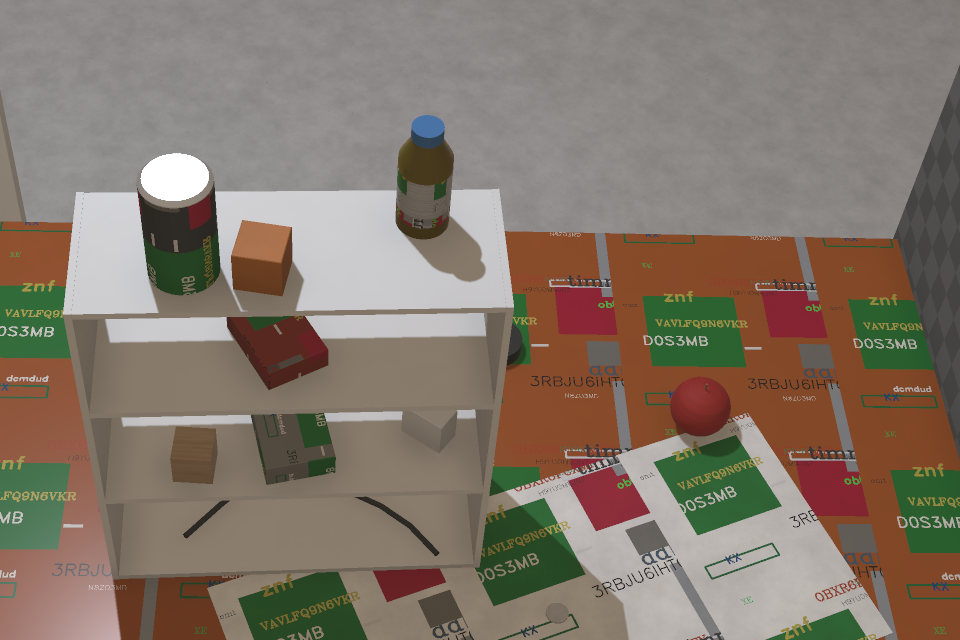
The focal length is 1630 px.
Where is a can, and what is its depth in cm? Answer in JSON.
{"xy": [179, 224], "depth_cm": 140.5}
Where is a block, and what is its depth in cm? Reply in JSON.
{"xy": [194, 455], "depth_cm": 167.3}
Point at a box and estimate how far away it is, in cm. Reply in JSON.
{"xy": [279, 347], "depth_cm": 160.4}
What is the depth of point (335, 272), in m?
1.51
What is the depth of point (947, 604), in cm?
185.2
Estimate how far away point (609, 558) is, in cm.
185.9
